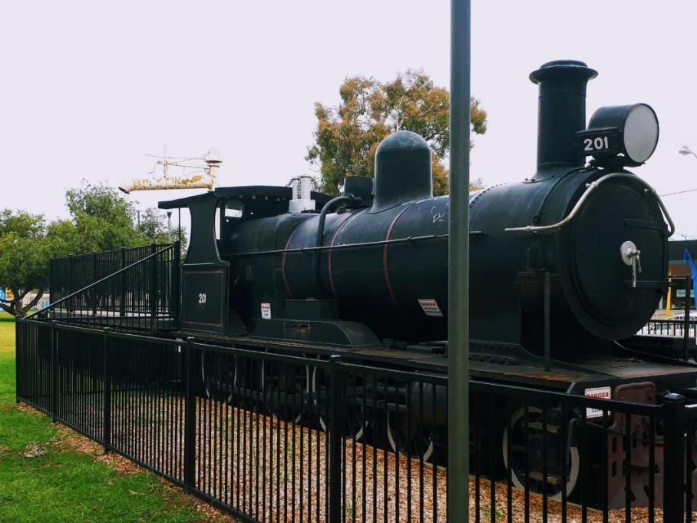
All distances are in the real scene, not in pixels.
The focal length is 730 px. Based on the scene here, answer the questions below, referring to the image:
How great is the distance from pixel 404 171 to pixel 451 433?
19.8 feet

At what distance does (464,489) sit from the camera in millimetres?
2856

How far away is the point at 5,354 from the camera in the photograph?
1752 centimetres

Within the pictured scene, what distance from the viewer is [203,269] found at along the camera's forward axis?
36.1 ft

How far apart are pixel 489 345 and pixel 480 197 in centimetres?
146

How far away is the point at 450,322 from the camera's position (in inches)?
114

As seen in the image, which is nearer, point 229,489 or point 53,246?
point 229,489

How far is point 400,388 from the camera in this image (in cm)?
451

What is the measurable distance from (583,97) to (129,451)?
17.8ft

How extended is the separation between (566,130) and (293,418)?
386 cm

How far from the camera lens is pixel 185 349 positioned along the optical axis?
6010 mm

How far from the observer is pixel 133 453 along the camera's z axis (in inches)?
266

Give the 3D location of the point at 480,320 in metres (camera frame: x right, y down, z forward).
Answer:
(1.23, 0.55, 6.78)

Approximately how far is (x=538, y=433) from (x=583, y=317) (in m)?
1.16

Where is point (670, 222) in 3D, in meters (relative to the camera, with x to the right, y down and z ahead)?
(3.03, -0.37, 6.82)

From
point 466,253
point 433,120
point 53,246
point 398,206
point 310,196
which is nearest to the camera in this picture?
point 466,253

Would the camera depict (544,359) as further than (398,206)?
No

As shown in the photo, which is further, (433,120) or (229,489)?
(433,120)

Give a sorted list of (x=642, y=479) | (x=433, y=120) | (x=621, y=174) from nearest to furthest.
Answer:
(x=642, y=479), (x=621, y=174), (x=433, y=120)

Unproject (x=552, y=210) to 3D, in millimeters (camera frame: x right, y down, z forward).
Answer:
(1726, -436, 6147)

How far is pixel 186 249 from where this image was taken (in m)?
12.0

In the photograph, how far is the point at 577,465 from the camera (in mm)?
5448

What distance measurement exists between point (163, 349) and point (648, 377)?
13.3 feet
